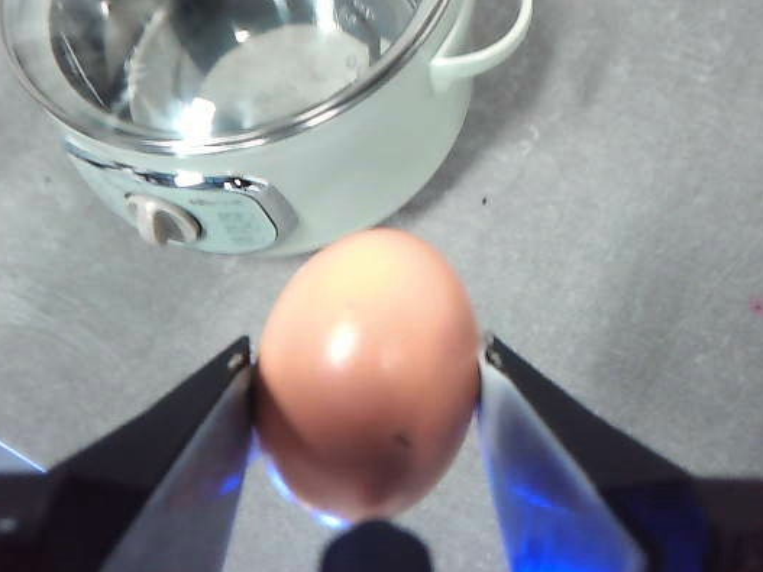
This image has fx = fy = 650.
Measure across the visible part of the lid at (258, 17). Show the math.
Real size ≈ 22.9 cm
Edge pixels: (2, 17), (436, 17)
Size in pixels = 436 - 2 = 434 px
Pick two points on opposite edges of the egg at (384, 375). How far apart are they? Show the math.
Real size ≈ 4.0 cm
Edge pixels: (256, 375), (478, 375)
Size in pixels = 478 - 256 = 222 px
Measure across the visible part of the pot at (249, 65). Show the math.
Real size ≈ 23.4 cm
Edge pixels: (16, 68), (492, 68)
Size in pixels = 492 - 16 = 476 px
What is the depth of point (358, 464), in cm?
10.4
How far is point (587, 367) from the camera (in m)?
0.358
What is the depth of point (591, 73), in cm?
44.1
